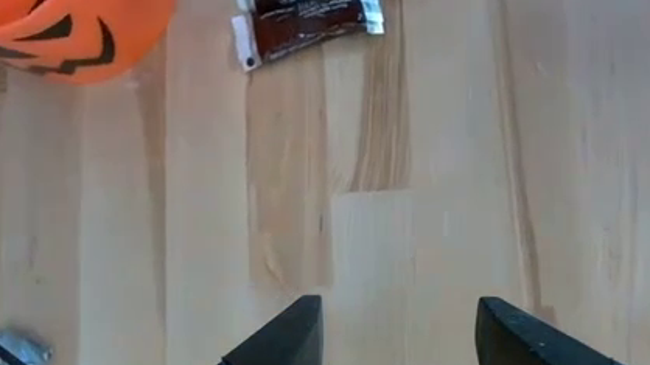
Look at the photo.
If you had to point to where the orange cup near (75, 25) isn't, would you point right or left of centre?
right

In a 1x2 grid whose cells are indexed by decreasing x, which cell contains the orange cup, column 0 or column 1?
column 1

